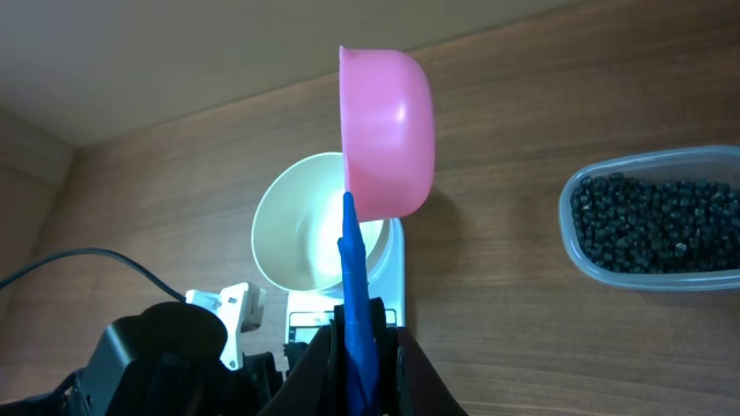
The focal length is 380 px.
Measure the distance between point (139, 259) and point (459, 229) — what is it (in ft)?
1.837

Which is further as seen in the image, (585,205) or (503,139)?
(503,139)

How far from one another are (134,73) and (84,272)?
0.386 meters

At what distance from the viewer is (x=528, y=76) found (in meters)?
0.500

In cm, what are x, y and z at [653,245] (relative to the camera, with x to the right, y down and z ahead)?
(24.9, 3.3, 32.1)

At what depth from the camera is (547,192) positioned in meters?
0.430

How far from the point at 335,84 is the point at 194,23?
23.6cm

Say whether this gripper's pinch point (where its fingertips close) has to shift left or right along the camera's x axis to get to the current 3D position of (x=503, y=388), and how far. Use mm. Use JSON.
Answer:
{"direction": "right", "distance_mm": 137}

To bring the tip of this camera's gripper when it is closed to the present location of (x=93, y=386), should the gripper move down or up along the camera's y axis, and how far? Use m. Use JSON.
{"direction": "down", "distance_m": 0.071}

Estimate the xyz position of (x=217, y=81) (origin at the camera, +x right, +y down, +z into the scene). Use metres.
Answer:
(-0.274, -0.233, 0.691)

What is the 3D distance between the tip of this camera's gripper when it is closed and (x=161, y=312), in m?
0.211

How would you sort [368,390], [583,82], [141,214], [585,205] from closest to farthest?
[368,390]
[585,205]
[583,82]
[141,214]

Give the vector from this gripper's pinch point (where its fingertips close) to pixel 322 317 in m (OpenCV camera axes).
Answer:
(-0.053, 0.097, 0.357)

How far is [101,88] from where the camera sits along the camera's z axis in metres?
0.718

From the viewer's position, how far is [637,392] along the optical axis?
329mm

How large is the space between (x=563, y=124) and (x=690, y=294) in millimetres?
221

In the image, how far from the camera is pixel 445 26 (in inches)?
22.21

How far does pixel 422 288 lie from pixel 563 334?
151mm

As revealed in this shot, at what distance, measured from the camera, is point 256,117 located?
689mm

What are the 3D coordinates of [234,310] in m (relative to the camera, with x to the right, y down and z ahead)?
(-0.120, 0.093, 0.340)

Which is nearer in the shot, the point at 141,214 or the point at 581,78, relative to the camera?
the point at 581,78

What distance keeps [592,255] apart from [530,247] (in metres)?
0.093

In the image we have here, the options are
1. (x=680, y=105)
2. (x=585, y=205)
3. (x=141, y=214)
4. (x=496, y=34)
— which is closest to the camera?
(x=585, y=205)

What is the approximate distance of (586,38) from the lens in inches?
19.23

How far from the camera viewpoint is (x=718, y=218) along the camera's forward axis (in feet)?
1.081

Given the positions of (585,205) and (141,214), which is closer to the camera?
(585,205)

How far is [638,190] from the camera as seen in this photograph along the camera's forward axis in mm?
344
